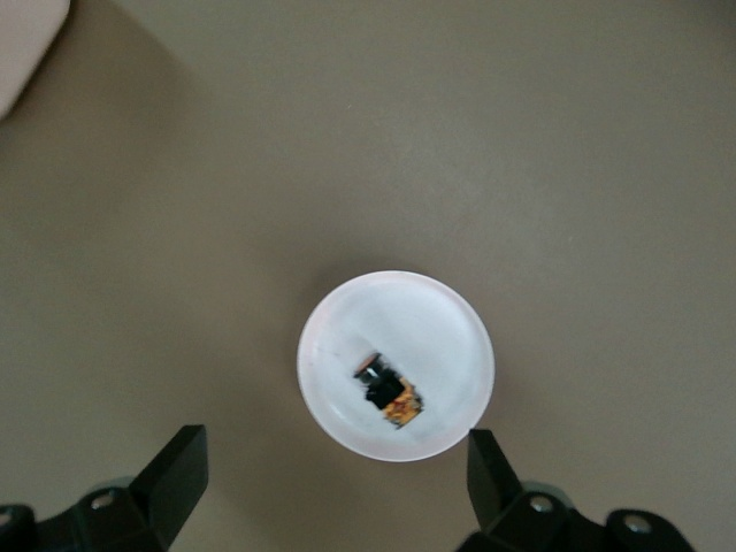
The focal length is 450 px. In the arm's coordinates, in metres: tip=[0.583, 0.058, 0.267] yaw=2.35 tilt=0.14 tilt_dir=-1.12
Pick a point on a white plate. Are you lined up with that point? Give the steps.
White plate: pixel (403, 315)
Where the gripper would land: (392, 321)
Error right in the image: about 0.009 m
Error up in the image: about 0.005 m
Image right, in the arm's axes = (cos(yaw), sin(yaw)) = (cos(2.35), sin(2.35)) = (-0.703, 0.711)
Image up, in the arm's axes = (-sin(yaw), cos(yaw)) = (-0.711, -0.703)
Move = error right * image right + error up * image up = 0.009 * (-0.703, 0.711) + 0.005 * (-0.711, -0.703) = (-0.010, 0.003) m
New position = tip + move = (0.583, 0.058) + (-0.010, 0.003) = (0.573, 0.061) m
Distance to move = sqrt((-0.010)^2 + 0.003^2) = 0.010 m
Lined up (within 0.02 m)? 0.010 < 0.02, so yes
